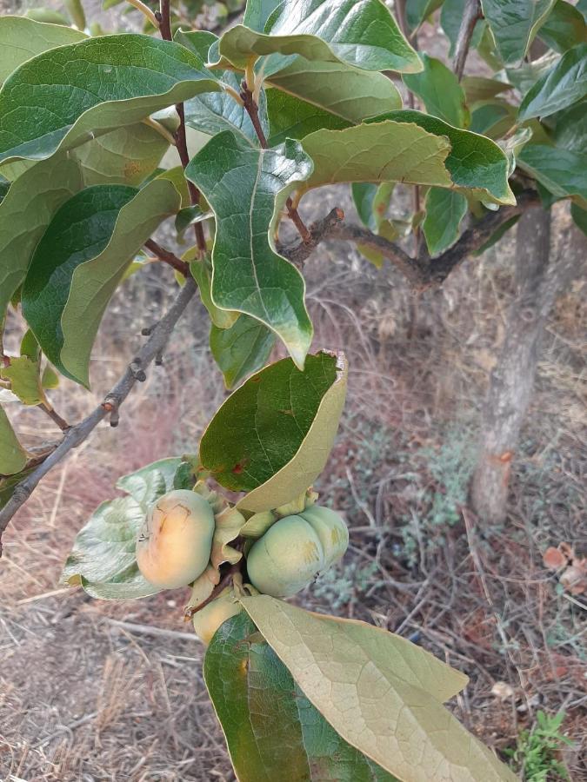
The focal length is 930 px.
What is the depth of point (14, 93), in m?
0.487
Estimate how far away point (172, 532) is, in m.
0.545
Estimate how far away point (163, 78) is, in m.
0.508
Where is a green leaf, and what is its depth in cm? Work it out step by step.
Position in the image: (248, 233)
Endpoints: (230, 132), (298, 365)
Span in pixels = √((298 − 230)² + (365 − 132)²) = 243 px
Real span ≈ 12.9 cm
Distance from the camera = focal length × real span ÷ span in pixels = 930 × 12.9 ÷ 243 = 49.4 cm
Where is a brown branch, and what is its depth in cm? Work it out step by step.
Position in the image: (398, 256)
Endpoints: (280, 253), (536, 202)
Span in pixels = √((536 − 280)² + (253 − 202)²) = 261 px
Real span ≈ 23.7 cm
Distance from the camera = focal length × real span ÷ span in pixels = 930 × 23.7 ÷ 261 = 84.4 cm
